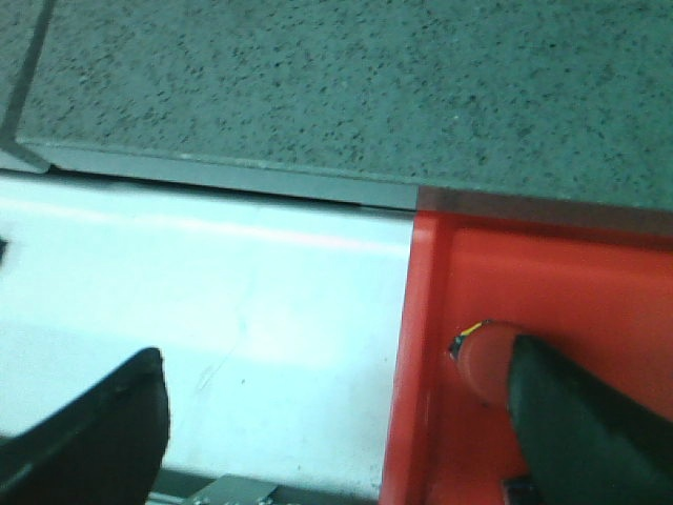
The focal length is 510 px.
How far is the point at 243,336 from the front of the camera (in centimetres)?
32.3

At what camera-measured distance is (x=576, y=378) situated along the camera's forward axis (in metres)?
0.10

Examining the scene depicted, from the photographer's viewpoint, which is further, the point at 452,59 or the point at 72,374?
the point at 72,374

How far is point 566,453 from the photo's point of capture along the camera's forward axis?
0.307 ft

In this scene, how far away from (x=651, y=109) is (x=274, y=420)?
0.25 m

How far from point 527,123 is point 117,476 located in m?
0.21

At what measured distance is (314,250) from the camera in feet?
1.08

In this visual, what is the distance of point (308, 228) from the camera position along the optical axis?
33.2 centimetres

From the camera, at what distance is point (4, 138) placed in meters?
0.28

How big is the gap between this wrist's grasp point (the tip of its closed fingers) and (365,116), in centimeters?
15.7

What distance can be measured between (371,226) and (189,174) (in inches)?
4.53

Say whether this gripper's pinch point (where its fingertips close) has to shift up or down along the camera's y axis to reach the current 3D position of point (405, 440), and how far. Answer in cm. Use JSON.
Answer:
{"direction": "down", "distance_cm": 7.1}

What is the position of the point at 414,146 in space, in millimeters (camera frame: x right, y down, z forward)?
(34, -44, 237)

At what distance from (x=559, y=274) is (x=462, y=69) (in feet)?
0.44

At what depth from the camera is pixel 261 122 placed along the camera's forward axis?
0.829 ft

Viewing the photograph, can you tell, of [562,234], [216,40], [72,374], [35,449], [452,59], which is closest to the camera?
[35,449]

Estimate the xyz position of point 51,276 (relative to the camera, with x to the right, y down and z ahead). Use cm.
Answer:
(-19.6, 2.3, 35.2)

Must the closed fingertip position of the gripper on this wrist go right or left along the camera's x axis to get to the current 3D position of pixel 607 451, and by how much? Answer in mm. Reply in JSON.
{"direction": "right", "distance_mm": 41}

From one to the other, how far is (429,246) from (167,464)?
0.20m

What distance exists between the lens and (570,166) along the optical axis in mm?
224

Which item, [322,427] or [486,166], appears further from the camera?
[322,427]

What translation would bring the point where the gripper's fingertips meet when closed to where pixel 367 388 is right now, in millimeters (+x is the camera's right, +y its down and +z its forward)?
(15, 55, 187)

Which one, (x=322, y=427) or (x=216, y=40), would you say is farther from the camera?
(x=322, y=427)

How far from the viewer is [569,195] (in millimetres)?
221

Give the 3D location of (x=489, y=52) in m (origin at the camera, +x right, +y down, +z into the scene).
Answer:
(0.070, -0.088, 0.242)

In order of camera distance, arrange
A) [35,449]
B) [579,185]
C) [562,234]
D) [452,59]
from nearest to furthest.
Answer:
[35,449] < [579,185] < [452,59] < [562,234]

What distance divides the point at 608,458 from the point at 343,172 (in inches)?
7.01
